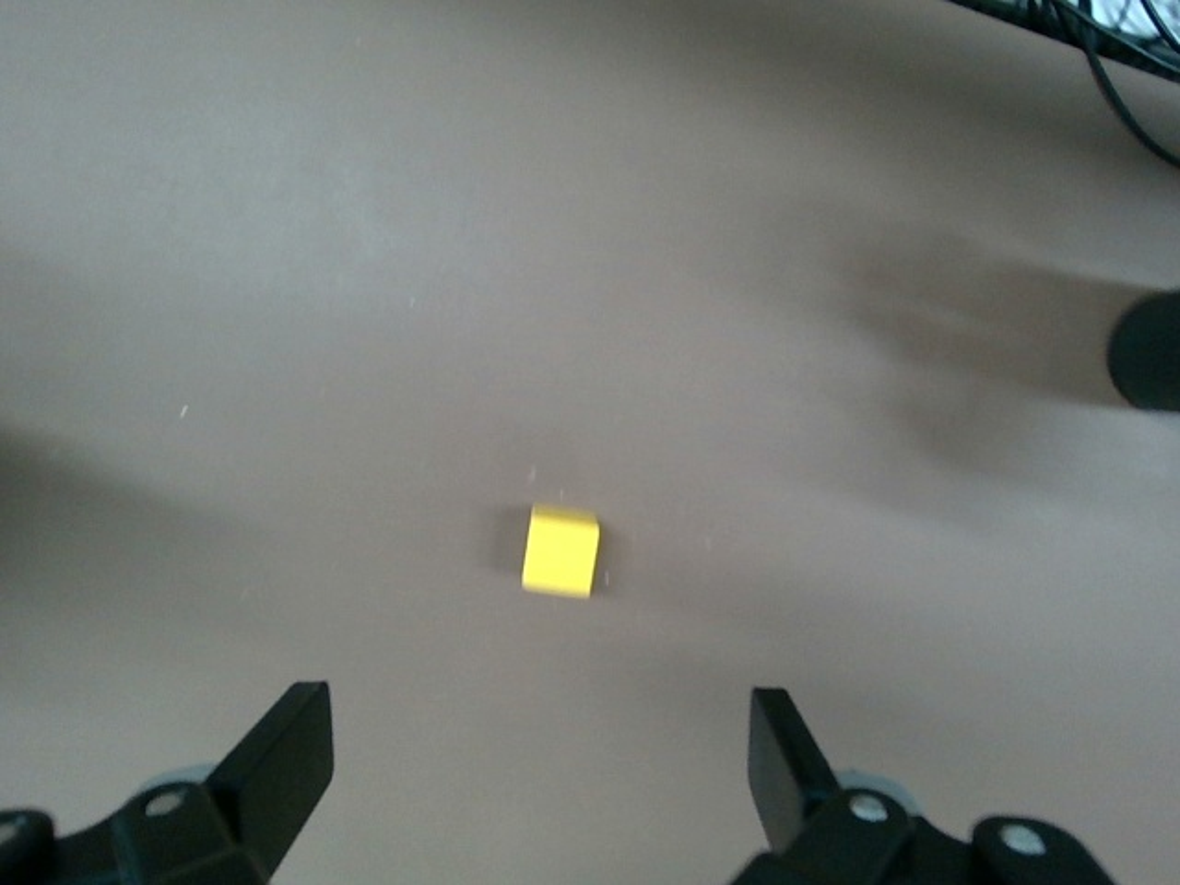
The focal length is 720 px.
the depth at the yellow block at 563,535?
about 20.4 in
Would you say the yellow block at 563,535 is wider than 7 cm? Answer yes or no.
no
